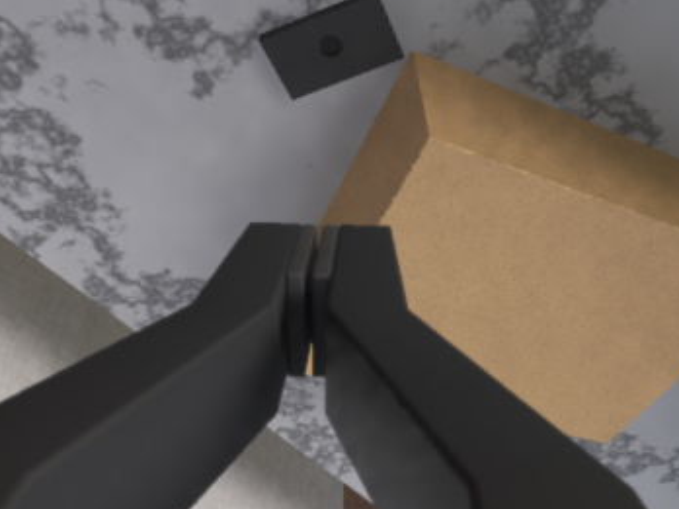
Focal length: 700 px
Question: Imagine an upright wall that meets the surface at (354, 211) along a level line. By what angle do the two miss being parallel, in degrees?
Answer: 0

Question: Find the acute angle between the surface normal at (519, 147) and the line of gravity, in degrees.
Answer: 90

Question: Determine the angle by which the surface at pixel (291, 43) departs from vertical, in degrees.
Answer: 90

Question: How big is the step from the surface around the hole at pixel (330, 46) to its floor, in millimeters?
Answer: 6

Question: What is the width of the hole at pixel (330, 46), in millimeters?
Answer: 14

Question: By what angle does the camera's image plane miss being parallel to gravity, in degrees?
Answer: 47

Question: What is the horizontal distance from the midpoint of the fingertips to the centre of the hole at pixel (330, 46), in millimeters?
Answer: 103

